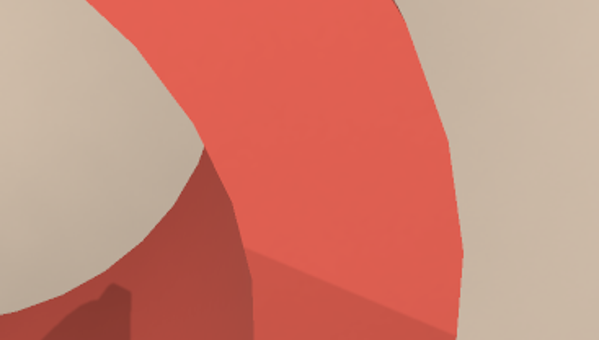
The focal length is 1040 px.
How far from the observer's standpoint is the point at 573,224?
13.5 centimetres

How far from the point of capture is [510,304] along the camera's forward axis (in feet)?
0.462

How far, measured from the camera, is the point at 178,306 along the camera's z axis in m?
0.110

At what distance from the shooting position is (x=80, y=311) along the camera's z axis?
0.127 meters

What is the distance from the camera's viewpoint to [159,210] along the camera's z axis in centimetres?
12.7

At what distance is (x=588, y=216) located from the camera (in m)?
0.135
